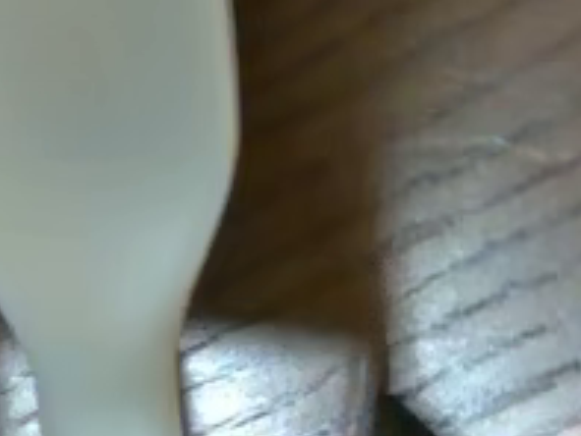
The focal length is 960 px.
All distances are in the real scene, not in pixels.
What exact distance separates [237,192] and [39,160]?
18 millimetres

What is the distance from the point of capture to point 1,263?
0.268ft

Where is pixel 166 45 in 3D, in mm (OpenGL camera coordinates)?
(-10, 14, -74)

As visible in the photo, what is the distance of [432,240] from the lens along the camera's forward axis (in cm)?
9.1

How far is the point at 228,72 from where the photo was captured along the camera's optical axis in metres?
0.077

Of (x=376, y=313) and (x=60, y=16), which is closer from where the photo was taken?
(x=60, y=16)

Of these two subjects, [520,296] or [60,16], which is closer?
[60,16]

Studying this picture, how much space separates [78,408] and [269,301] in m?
0.021

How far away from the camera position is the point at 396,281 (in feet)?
0.303

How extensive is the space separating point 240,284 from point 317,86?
21mm

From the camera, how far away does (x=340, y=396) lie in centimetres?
9.8

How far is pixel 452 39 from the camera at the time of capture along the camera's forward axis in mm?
81

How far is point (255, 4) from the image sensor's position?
78 mm

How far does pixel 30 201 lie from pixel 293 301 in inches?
1.07

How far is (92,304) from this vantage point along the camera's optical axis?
0.085 metres

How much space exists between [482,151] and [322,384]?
0.028 meters

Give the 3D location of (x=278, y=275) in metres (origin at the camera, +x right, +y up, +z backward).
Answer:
(-0.001, -0.005, -0.091)

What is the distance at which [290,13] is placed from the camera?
3.08 inches

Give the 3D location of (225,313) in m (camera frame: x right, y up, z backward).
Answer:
(-0.006, -0.009, -0.092)
